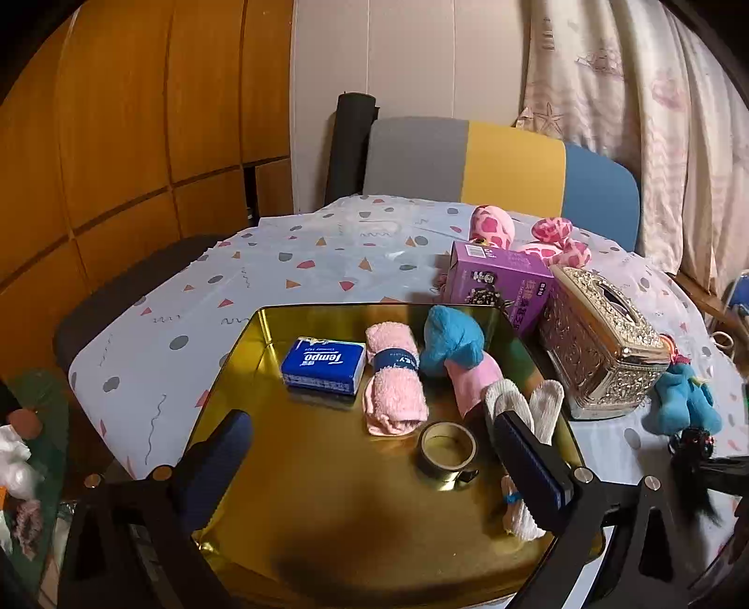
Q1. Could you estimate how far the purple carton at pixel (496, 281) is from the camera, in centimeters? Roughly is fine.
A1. 29 cm

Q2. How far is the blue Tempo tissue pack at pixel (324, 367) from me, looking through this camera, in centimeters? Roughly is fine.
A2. 26 cm

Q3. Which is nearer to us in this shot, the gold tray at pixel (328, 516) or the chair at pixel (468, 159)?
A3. The gold tray

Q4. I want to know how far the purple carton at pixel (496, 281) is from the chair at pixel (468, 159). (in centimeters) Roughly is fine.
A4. 81 cm

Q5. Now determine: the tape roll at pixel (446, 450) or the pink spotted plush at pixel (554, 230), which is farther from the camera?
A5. The pink spotted plush

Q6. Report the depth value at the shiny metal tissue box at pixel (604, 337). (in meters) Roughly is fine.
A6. 0.20 m

